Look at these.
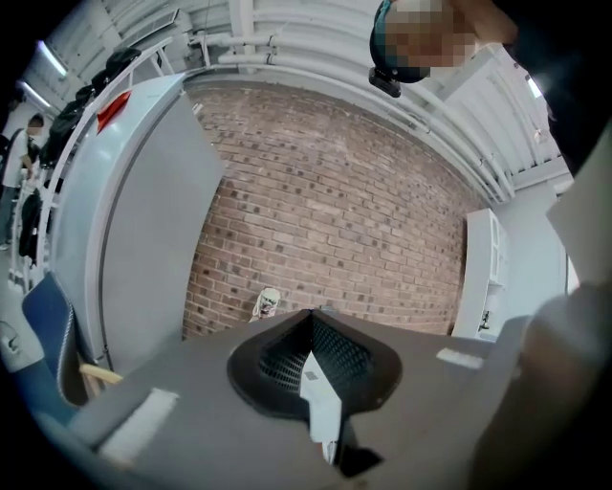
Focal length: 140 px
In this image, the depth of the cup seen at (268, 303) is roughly 61.1 cm.
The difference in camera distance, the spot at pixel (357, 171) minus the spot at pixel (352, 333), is 79.5 cm.
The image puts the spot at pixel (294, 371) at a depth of 7.9 cm.
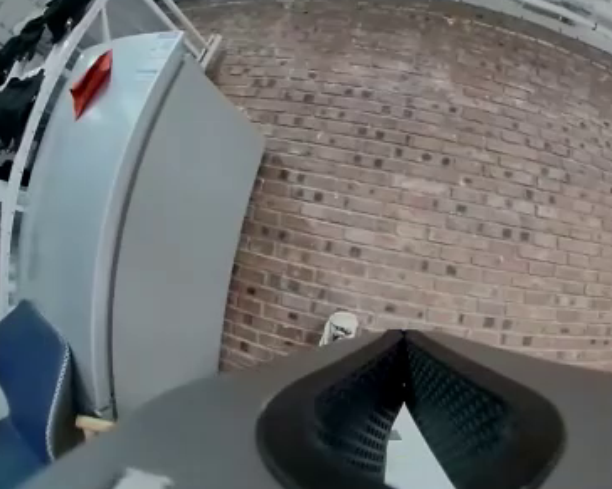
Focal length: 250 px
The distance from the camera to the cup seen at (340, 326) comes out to 78.9 cm.
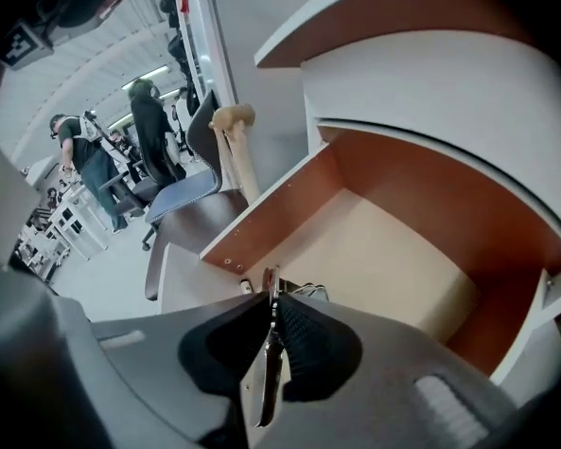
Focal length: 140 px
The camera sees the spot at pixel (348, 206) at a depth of 23.2 cm.
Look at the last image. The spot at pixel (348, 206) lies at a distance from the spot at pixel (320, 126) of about 13.5 cm.
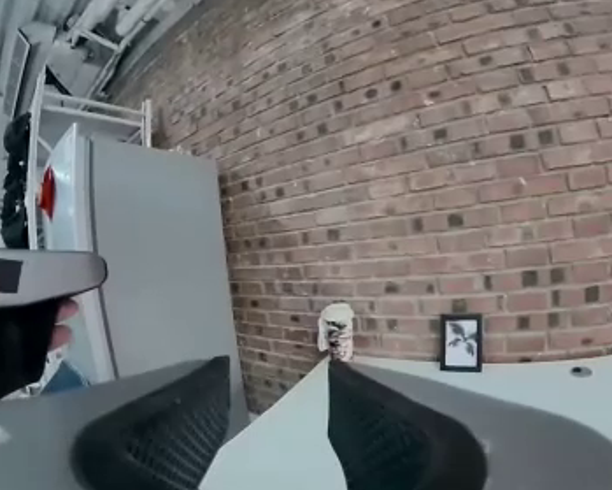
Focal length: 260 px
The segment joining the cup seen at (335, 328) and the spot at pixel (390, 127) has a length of 58.2 cm.
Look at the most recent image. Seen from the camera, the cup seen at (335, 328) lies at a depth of 71.7 cm.
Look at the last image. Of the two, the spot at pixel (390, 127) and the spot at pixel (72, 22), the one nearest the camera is the spot at pixel (390, 127).
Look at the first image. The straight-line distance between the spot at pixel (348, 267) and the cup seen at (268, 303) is 47.0 cm.
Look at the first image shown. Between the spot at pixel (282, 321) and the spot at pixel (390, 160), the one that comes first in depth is the spot at pixel (282, 321).
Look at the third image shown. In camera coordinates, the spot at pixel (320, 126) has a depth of 17.2 cm.
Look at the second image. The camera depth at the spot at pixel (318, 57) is 96.8 cm.
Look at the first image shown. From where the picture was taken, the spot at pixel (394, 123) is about 99.2 cm away.
